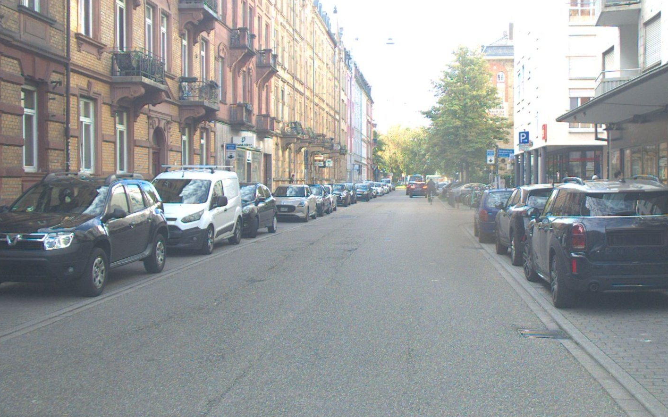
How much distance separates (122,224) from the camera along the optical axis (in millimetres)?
11615

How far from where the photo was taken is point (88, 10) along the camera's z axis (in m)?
22.6

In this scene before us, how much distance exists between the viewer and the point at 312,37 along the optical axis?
217 feet

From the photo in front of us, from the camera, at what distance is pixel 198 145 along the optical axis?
32.3m

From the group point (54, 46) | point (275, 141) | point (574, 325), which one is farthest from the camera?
point (275, 141)

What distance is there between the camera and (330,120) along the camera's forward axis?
7945cm

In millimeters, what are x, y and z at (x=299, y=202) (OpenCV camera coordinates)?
(-1386, -249, 31017)

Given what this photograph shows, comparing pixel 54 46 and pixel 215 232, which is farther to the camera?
pixel 54 46

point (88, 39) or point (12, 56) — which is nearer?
point (12, 56)

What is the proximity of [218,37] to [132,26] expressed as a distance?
10573mm

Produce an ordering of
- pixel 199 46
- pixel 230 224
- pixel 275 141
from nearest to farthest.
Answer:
pixel 230 224 < pixel 199 46 < pixel 275 141

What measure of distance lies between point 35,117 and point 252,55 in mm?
20580

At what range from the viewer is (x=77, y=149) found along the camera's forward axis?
21.1 meters

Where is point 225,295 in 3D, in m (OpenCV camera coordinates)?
(-1.51, 1.14, 10.70)

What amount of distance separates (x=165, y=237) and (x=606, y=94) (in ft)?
40.9

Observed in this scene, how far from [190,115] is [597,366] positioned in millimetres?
25145

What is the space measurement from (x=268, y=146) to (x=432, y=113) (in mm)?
23269

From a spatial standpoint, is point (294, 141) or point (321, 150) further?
point (321, 150)

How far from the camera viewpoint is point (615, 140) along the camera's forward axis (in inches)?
1067

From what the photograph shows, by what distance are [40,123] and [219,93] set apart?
12.7m

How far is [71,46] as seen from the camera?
67.7 ft

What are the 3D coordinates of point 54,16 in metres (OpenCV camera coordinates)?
(-7.13, -4.69, 19.76)

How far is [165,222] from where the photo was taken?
44.3 ft
